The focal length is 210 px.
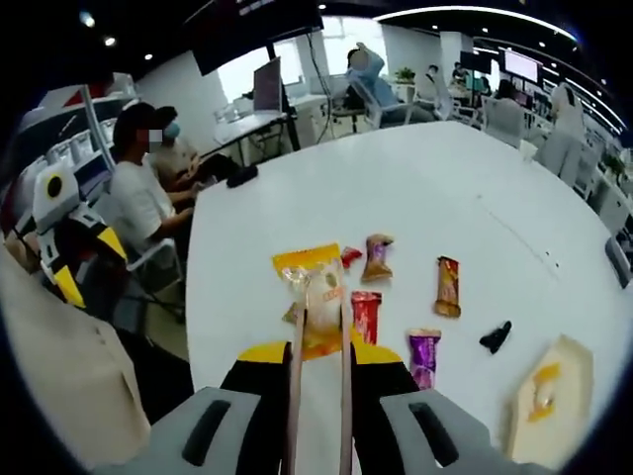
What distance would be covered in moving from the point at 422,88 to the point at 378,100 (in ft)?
5.60

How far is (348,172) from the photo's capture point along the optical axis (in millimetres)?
474

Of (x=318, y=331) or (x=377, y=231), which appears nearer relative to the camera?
(x=318, y=331)

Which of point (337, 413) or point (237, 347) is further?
point (237, 347)

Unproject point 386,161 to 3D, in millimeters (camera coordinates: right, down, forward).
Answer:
(170, -214, 491)

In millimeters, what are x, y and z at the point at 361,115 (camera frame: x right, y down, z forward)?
(473, -1479, 2030)

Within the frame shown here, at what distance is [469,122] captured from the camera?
4.922ft

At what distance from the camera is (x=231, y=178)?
1.766 ft

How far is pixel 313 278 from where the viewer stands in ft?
0.40

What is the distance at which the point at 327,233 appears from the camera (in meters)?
0.34

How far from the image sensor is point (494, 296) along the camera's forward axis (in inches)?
8.08

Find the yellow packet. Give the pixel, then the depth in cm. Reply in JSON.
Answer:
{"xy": [314, 287], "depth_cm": 11.8}

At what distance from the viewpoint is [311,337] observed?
0.11 m

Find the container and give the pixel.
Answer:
(554, 441)

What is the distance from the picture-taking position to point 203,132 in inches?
132.58

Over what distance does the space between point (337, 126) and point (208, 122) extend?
2618 mm

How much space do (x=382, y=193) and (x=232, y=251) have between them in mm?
305

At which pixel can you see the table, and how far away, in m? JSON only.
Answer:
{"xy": [445, 208], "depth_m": 0.337}

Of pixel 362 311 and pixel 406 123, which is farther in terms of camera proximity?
pixel 406 123

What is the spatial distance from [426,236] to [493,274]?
126mm
